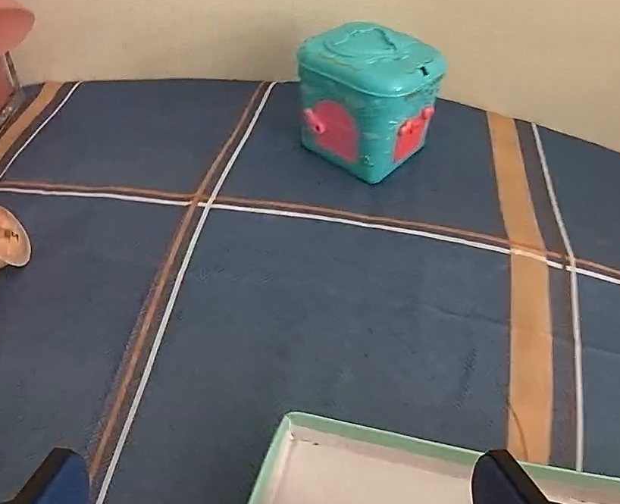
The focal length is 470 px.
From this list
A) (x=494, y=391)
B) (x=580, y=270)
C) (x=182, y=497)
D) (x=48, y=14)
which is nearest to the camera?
(x=182, y=497)

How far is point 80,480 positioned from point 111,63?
427 mm

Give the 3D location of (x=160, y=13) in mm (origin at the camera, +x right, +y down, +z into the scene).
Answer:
(-129, -221, 366)

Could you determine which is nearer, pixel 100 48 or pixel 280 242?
pixel 280 242

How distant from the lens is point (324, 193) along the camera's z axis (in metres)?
0.310

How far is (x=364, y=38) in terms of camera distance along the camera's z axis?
11.31 inches

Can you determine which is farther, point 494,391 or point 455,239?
point 455,239

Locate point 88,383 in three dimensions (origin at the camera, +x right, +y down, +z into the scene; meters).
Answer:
(-0.119, 0.068, 0.222)

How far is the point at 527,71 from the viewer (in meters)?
0.354

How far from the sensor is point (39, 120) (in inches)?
15.05

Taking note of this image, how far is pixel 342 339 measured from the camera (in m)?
0.241

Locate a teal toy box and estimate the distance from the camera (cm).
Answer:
(367, 97), 26.6 cm

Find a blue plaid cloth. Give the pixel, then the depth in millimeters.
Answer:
(355, 293), 258 millimeters

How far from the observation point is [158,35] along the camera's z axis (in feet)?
1.258

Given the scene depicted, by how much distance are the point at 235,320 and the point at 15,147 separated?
28.6 cm

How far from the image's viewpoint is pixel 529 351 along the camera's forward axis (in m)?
0.238

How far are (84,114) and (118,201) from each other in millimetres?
142

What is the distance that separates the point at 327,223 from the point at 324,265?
3.3 cm

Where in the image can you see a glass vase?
(4, 99)

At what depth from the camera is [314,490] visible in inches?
7.50
